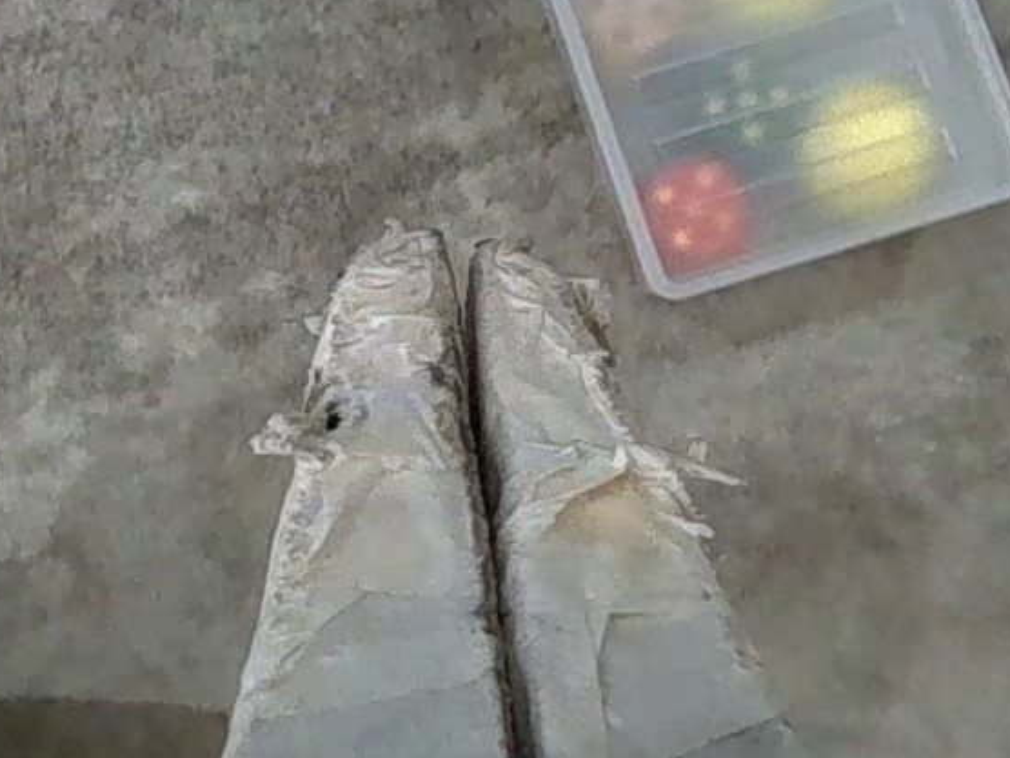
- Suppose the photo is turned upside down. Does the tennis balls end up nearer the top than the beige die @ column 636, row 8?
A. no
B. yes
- B
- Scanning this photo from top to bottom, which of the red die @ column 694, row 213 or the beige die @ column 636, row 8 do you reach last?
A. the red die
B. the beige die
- A
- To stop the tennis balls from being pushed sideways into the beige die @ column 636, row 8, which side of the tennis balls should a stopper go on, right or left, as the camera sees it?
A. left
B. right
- A
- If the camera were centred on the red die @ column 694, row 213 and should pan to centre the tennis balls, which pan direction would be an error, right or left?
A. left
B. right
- A
